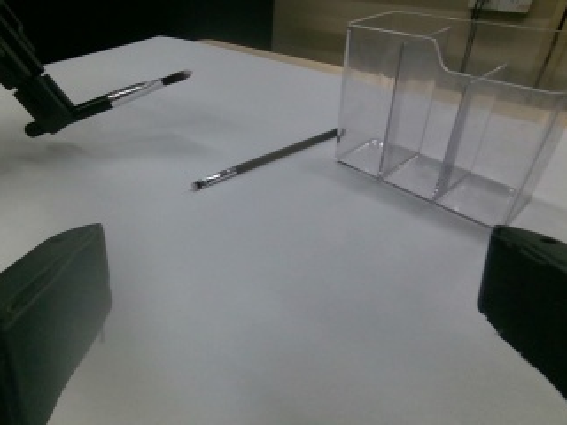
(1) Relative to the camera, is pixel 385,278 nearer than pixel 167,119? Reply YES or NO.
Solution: YES
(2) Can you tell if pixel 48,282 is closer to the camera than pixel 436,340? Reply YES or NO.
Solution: YES
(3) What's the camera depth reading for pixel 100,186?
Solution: Approx. 27.9cm
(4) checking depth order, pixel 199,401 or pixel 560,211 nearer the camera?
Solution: Pixel 199,401
